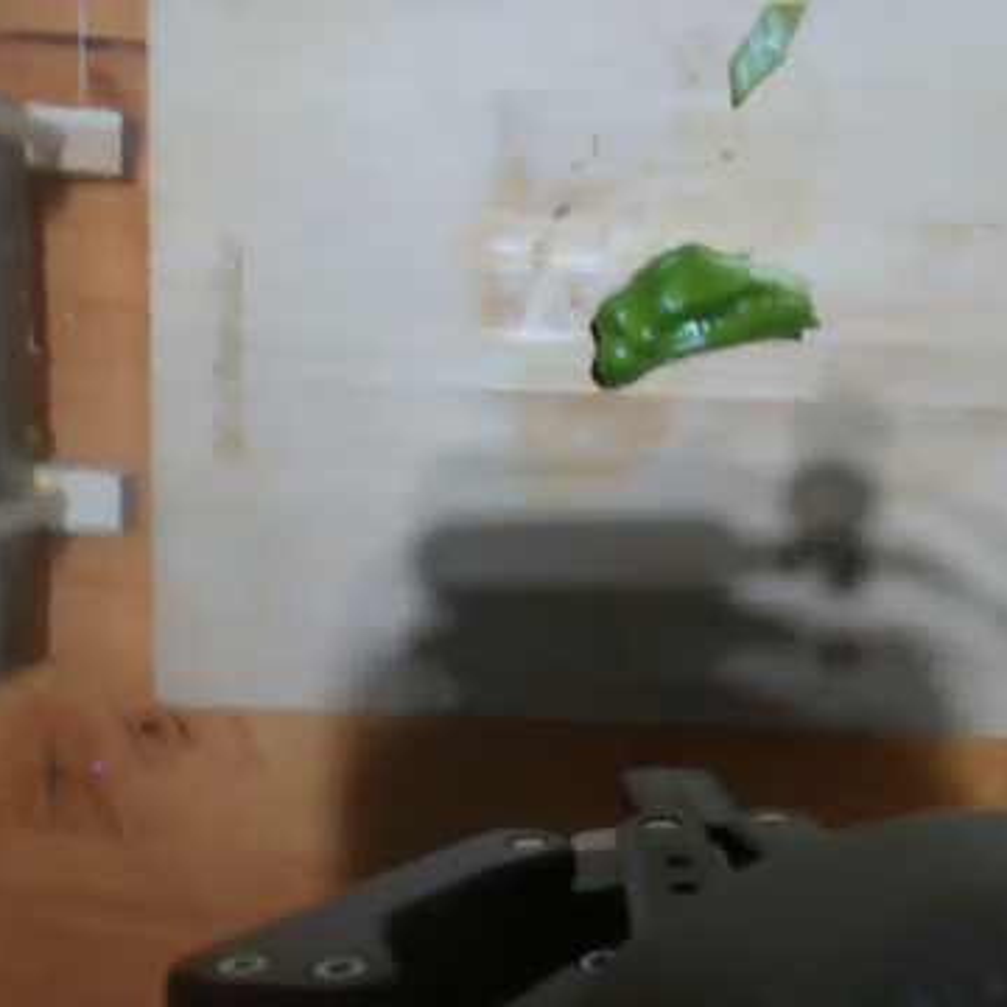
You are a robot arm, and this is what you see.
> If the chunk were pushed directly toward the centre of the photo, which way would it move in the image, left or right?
Left.
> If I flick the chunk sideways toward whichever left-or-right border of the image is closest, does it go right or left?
Right.
